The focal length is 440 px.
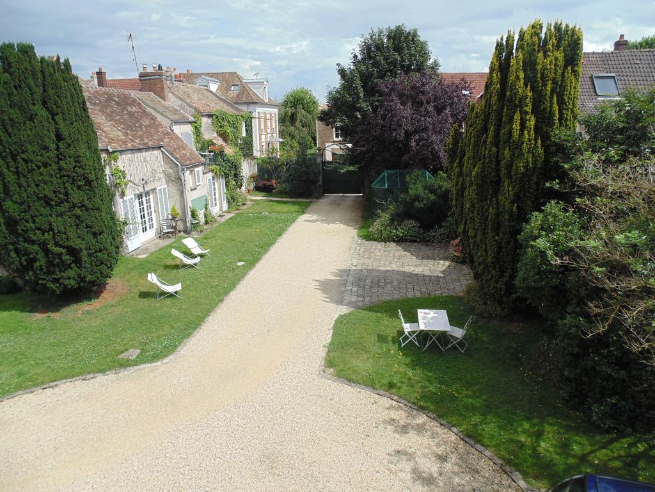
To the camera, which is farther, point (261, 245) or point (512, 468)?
point (261, 245)

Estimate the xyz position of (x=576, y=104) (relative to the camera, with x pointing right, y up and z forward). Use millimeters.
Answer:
(5411, 3071, 9570)

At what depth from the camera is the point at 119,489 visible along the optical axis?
6414 mm

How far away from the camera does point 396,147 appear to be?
22953 millimetres

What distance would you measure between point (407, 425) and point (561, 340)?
306 cm

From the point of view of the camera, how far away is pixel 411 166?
75.2ft

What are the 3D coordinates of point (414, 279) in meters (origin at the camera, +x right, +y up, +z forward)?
(2.96, -1.14, 14.88)

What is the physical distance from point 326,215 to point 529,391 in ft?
60.9

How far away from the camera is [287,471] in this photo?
22.1 feet

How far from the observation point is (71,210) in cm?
1235

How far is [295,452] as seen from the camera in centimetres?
713

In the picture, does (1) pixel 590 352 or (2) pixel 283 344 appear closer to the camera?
(1) pixel 590 352

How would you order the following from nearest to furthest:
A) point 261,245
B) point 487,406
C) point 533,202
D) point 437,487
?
point 437,487
point 487,406
point 533,202
point 261,245

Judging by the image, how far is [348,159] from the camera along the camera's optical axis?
26.5 meters

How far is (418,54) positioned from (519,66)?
17102 mm

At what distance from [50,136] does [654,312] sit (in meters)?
13.8

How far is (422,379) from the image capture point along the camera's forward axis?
9008 millimetres

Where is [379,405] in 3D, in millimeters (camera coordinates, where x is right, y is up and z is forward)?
(982, -3007, 8281)

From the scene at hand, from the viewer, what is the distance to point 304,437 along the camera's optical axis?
24.5ft

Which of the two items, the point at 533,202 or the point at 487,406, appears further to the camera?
the point at 533,202

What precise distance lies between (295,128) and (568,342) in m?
47.5

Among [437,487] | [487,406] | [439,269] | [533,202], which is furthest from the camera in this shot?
[439,269]

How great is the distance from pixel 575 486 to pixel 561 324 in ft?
10.3
